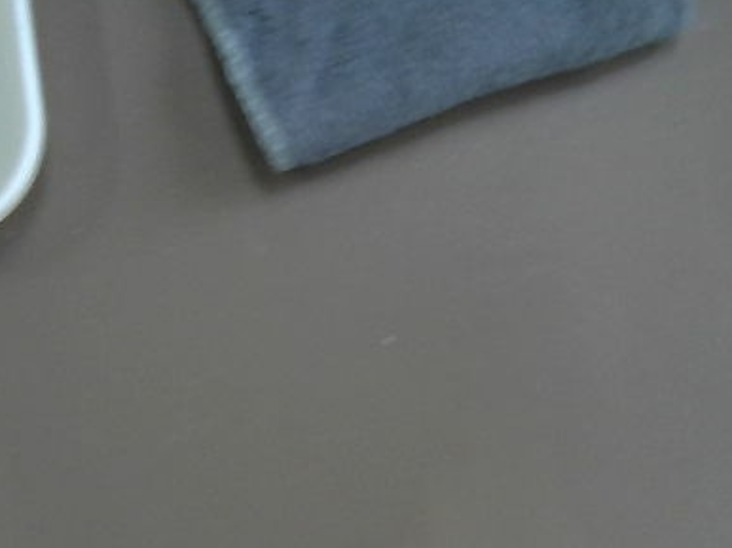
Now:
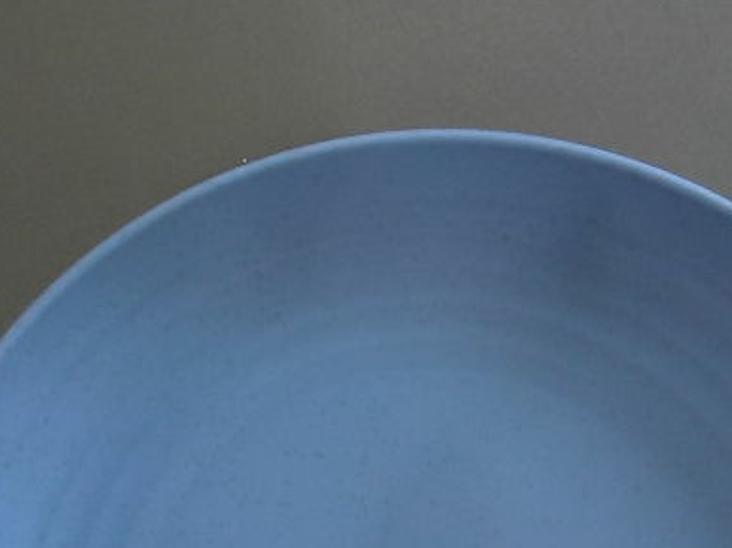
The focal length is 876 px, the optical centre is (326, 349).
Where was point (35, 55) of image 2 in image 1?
out of view
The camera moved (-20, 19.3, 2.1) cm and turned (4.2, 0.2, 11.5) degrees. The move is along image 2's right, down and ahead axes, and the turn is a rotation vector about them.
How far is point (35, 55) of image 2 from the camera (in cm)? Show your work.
In image 1: out of view, so can't triangulate
Estimated depth ≈ 22.4 cm
